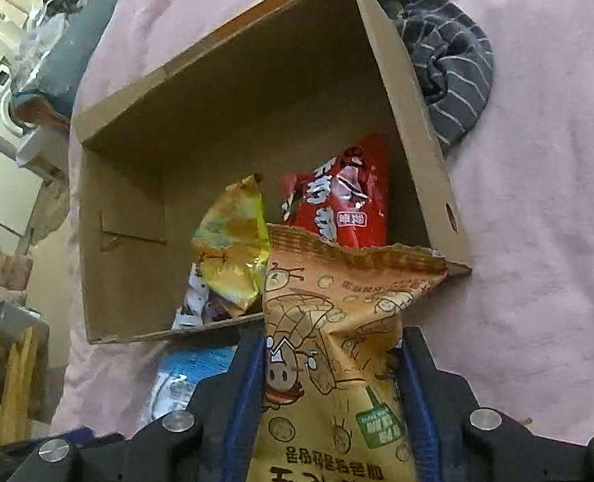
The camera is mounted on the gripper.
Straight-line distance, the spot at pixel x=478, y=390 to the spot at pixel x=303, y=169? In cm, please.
21.0 centimetres.
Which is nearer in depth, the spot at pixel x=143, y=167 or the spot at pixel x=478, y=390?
The spot at pixel x=478, y=390.
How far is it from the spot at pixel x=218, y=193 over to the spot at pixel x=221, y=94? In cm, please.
9.5 centimetres.
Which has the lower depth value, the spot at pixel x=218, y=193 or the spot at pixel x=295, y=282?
The spot at pixel x=295, y=282.
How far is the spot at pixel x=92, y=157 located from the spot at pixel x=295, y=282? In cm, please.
31.4 centimetres.
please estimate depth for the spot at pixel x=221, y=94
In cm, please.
32.4 centimetres.
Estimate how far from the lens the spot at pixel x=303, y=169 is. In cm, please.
33.7 centimetres.
